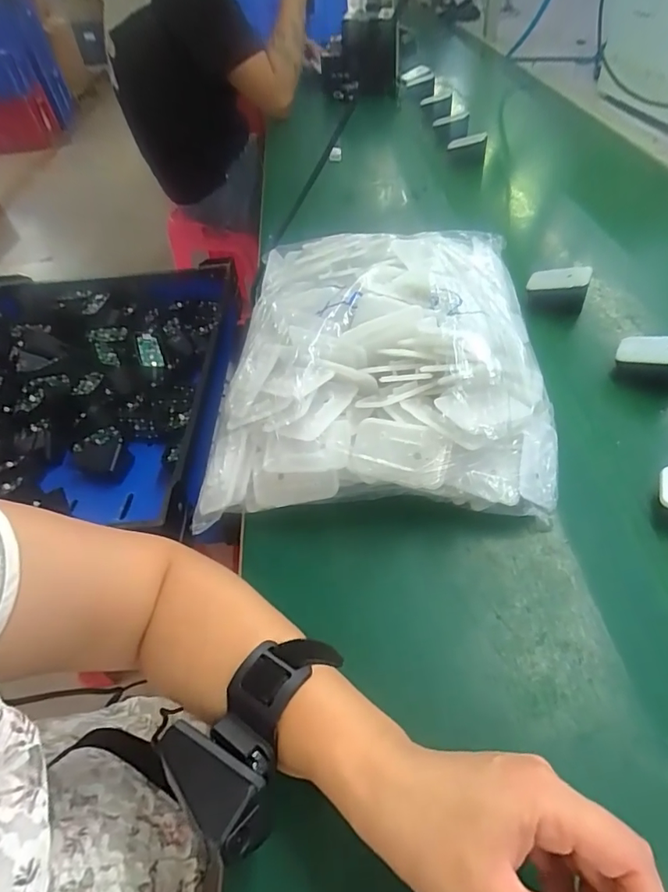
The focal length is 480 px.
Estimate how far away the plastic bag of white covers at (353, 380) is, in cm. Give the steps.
Edge pixels: (214, 431), (557, 433)
Real span ≈ 30.7 cm
Span in pixels = √((557 - 214)² + (433 - 431)²) = 343 px
Depth = focal length · real span / span in pixels = 480 · 30.7 / 343 = 43.0 cm
